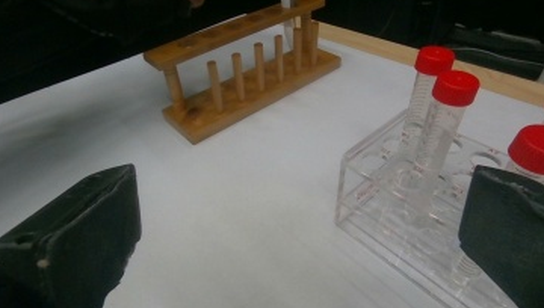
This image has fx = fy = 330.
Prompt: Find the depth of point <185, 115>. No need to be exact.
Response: Point <185, 115> sits about 36 centimetres away.

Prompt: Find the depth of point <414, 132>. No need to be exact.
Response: Point <414, 132> sits about 23 centimetres away.

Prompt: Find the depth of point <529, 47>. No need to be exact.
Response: Point <529, 47> sits about 174 centimetres away.

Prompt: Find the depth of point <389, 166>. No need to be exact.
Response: Point <389, 166> sits about 21 centimetres away.

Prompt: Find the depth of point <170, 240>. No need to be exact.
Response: Point <170, 240> sits about 26 centimetres away.

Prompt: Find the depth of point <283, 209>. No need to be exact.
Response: Point <283, 209> sits about 28 centimetres away.

